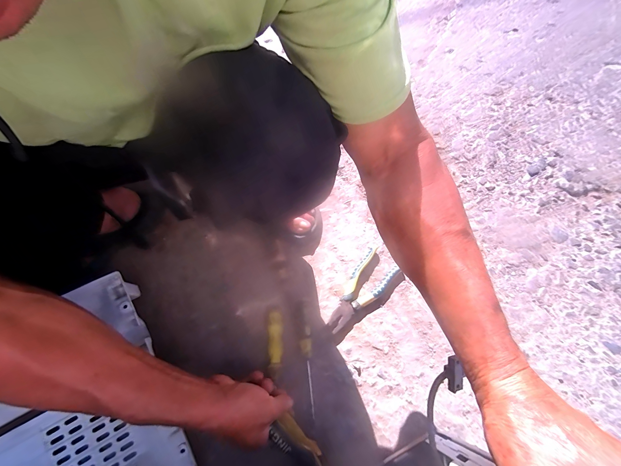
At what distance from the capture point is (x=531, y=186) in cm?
64.8

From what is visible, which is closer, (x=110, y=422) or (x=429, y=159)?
(x=429, y=159)

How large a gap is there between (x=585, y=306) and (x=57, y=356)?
799 millimetres

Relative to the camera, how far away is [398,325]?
1.588 ft

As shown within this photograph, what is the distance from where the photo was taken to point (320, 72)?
0.209 metres

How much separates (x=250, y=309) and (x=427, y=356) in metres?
0.331

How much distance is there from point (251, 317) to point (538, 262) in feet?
1.966

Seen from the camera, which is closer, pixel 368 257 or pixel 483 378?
pixel 483 378

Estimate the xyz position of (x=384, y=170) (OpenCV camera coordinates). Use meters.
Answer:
(0.078, -0.065, 0.272)

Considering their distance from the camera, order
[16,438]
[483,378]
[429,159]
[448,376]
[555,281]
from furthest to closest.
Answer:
[555,281]
[16,438]
[448,376]
[429,159]
[483,378]

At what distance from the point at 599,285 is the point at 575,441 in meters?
0.555

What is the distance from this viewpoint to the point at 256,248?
0.548m

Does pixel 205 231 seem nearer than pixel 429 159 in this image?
No

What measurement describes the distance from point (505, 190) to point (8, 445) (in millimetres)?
1044

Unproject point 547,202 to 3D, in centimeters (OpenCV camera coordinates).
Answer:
(56.5, -7.3, 62.1)

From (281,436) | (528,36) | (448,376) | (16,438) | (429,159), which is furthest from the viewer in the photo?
(528,36)

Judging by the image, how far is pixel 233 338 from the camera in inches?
18.64

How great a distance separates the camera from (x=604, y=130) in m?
0.719

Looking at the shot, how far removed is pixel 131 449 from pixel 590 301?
842 millimetres

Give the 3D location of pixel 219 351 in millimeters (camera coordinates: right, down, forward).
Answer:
(-161, 210, 464)

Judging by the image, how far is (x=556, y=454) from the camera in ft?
0.501

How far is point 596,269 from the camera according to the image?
535mm

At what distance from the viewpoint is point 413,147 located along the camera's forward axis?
0.256 meters
